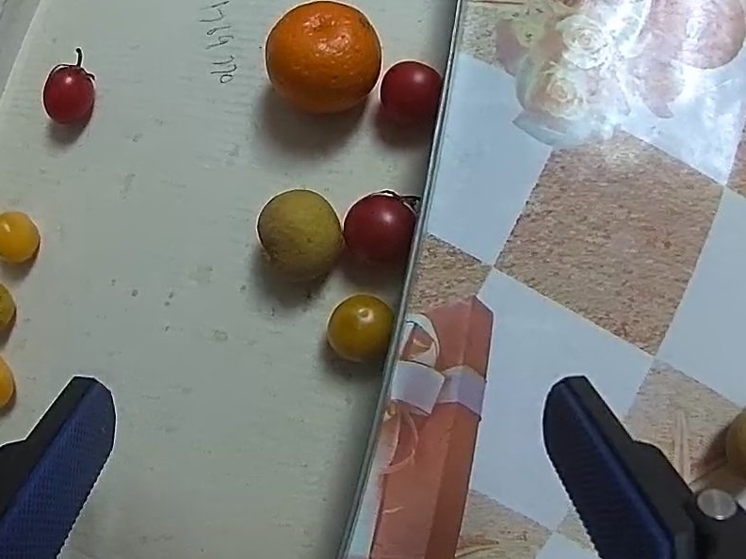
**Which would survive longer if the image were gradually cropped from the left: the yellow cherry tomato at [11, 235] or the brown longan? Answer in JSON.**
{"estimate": "the brown longan"}

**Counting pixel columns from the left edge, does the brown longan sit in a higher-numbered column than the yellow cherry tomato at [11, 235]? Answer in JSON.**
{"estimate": "yes"}

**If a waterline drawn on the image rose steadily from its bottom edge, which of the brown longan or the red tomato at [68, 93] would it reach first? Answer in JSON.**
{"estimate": "the brown longan"}

